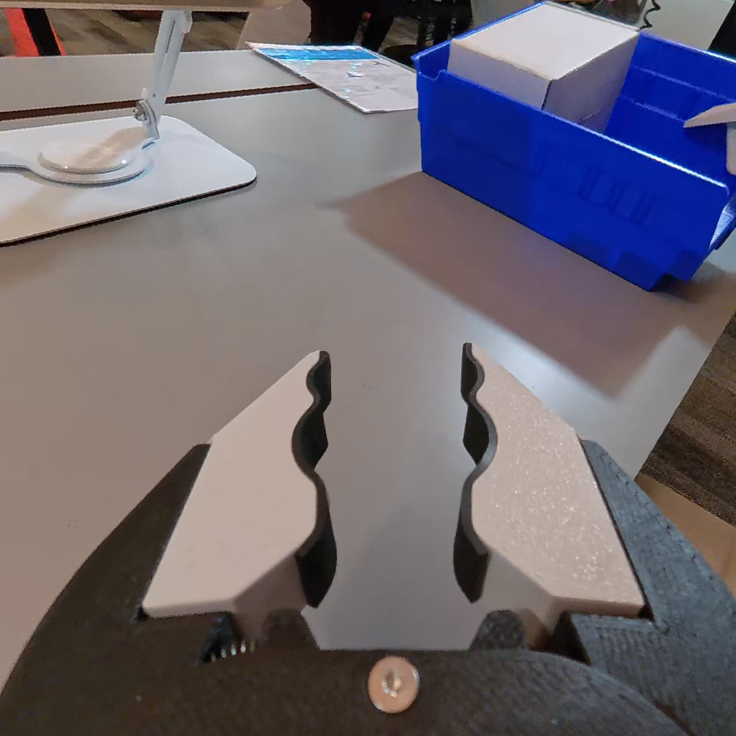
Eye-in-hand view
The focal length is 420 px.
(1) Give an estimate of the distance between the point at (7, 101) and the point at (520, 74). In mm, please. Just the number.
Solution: 483
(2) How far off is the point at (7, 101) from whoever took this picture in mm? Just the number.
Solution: 458
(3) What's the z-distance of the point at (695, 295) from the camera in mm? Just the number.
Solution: 356
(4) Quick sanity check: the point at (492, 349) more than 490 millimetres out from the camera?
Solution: no
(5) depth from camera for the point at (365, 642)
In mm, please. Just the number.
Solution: 154
